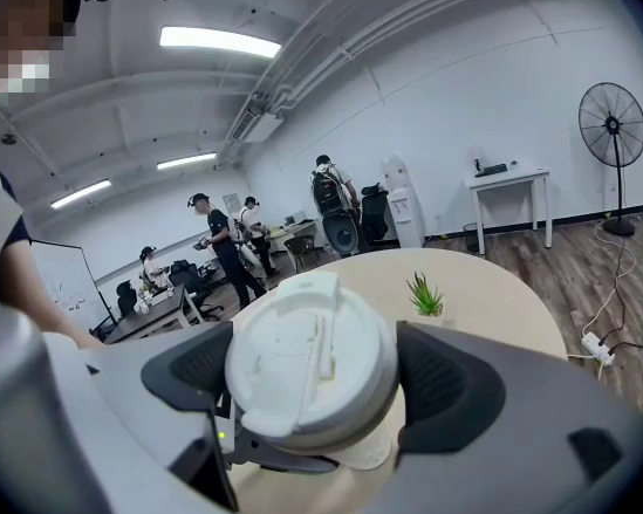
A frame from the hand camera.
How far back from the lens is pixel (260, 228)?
Approximately 3267 mm.

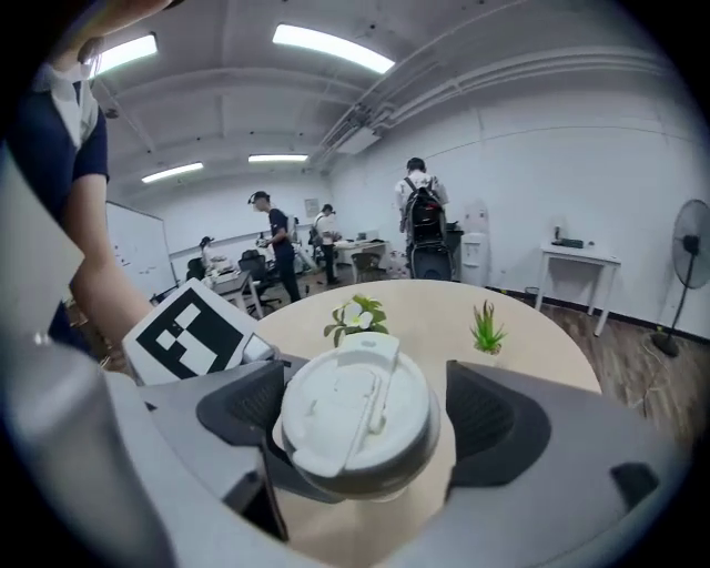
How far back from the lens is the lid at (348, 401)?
Approximately 66 mm.

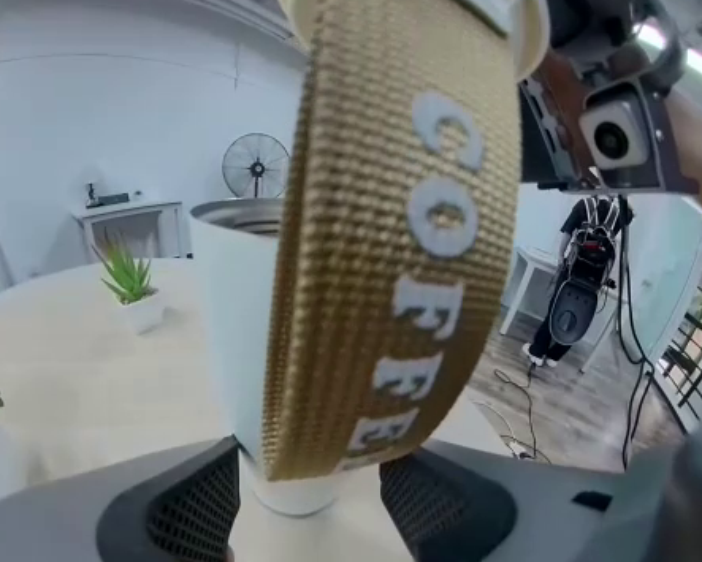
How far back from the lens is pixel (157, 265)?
Approximately 420 mm.

